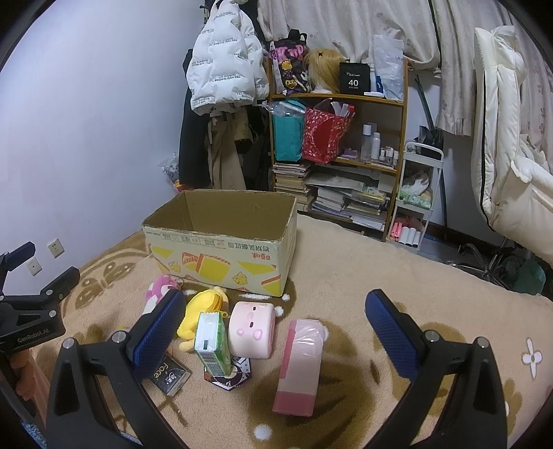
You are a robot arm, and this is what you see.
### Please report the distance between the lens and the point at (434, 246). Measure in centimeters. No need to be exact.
101 centimeters.

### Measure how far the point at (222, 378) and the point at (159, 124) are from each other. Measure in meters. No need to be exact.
1.36 meters.

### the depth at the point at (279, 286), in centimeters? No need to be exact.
31 centimeters.

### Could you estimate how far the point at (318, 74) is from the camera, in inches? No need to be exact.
33 inches.

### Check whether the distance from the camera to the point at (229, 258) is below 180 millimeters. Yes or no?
No.

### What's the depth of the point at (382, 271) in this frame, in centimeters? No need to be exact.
36 centimeters.

